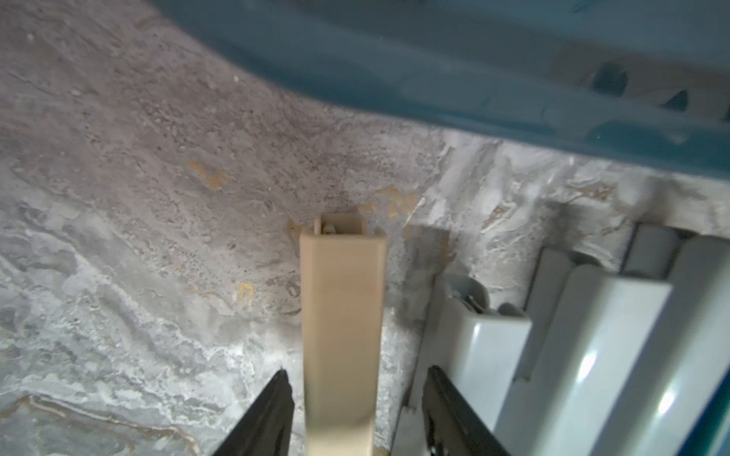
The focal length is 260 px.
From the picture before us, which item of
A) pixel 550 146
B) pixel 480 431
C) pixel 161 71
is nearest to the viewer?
pixel 480 431

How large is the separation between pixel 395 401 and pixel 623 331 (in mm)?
102

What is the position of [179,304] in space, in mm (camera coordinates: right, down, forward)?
(-78, 29, 111)

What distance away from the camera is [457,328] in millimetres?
93

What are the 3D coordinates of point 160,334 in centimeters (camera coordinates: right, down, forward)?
(-8.8, 4.3, 11.3)

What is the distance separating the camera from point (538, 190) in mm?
118

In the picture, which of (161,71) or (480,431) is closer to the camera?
(480,431)

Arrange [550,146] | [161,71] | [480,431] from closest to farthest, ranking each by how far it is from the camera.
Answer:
[480,431] < [161,71] < [550,146]

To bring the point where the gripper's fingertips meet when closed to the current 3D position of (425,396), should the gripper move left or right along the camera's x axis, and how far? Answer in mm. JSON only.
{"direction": "right", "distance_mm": 26}

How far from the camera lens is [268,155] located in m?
0.10

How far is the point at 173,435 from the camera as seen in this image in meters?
0.12

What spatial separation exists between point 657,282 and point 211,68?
0.590 ft

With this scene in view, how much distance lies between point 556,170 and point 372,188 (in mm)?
85

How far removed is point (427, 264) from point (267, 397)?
0.262ft

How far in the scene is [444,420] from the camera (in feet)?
0.26

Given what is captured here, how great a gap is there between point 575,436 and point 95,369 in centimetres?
21.0

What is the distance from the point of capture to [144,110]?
0.09 m

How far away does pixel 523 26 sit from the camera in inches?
3.81

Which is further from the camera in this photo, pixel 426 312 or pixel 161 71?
pixel 426 312

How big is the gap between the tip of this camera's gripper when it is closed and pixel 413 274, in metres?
0.05

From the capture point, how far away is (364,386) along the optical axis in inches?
3.62

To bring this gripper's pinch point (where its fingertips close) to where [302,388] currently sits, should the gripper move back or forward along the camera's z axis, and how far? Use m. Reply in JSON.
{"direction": "forward", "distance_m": 0.031}

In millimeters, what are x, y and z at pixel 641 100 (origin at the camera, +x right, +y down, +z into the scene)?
(120, -52, 109)

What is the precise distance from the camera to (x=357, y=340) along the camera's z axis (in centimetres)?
8.8

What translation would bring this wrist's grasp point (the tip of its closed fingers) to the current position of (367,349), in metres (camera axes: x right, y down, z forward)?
(0.002, -0.012, -0.006)

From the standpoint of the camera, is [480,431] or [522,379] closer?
[480,431]

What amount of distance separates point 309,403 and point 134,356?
0.09 m
